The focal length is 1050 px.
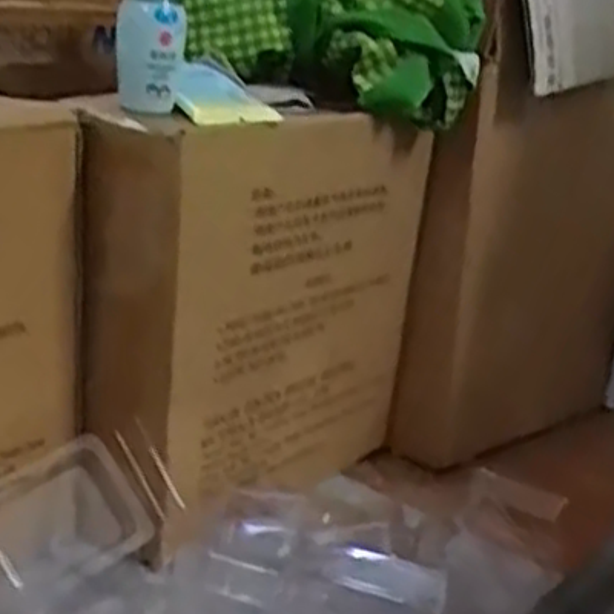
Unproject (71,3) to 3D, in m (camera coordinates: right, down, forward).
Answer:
(-0.183, -0.235, 0.828)

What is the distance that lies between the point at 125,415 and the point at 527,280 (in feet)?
1.32

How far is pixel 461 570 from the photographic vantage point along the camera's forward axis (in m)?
0.63

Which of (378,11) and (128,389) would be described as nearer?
(128,389)

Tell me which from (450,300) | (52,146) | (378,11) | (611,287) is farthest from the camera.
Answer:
(611,287)

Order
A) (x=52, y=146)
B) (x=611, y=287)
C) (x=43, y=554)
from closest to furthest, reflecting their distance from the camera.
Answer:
(x=52, y=146) < (x=43, y=554) < (x=611, y=287)

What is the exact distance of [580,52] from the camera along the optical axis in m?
0.83

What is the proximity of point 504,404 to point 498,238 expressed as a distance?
155 millimetres

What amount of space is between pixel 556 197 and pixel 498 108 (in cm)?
13.6

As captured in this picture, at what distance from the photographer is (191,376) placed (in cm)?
63.3

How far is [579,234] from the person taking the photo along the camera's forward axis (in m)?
0.94

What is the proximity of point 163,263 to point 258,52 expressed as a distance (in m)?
0.21

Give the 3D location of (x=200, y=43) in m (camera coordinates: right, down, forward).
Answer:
(-0.072, -0.176, 0.715)

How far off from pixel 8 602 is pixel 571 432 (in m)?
0.57

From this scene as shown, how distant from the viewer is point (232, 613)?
557 millimetres

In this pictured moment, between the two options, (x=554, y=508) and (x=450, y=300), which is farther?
(x=450, y=300)

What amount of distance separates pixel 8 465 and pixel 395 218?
1.111 ft

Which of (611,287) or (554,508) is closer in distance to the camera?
(554,508)

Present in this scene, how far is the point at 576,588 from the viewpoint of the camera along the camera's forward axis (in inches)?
25.32

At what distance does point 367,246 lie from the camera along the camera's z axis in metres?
0.76

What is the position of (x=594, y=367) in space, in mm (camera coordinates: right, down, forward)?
(274, 58, 1009)

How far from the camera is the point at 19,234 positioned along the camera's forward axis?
0.59m

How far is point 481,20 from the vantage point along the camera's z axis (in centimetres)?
72.3
